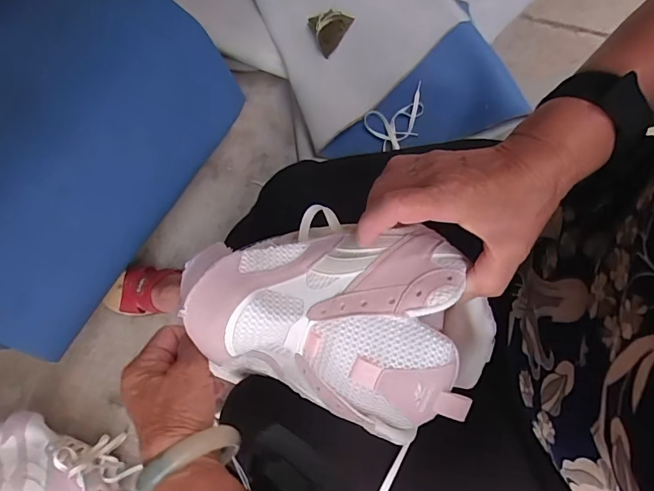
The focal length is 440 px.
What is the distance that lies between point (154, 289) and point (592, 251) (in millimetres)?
657

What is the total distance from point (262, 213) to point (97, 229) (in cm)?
41.3

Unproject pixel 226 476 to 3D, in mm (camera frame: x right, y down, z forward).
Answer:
(-59, 136, 258)

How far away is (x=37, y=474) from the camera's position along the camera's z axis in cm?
64.4

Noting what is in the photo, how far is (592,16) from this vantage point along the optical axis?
892 millimetres

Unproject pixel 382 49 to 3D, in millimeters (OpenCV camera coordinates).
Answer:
(137, -482, 1080)

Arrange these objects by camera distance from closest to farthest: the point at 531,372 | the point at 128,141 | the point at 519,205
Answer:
1. the point at 519,205
2. the point at 531,372
3. the point at 128,141

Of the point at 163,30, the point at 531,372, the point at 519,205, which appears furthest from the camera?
the point at 163,30

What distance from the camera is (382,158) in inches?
17.94

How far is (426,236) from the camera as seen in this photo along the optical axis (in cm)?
29.8

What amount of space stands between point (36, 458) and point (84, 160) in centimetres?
47.0

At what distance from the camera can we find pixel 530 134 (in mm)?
281

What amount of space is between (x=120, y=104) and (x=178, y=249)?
271 millimetres

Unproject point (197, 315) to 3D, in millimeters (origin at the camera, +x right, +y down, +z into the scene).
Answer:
(-85, 46, 287)

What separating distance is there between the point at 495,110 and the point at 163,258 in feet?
2.30

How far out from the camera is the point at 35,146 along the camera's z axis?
0.71 meters

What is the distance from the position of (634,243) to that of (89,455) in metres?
0.78

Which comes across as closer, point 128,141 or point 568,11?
point 128,141

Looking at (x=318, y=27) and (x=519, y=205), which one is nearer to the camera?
(x=519, y=205)

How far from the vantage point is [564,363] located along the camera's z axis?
29.0 cm

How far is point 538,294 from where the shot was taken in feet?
1.05

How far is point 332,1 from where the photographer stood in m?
1.07
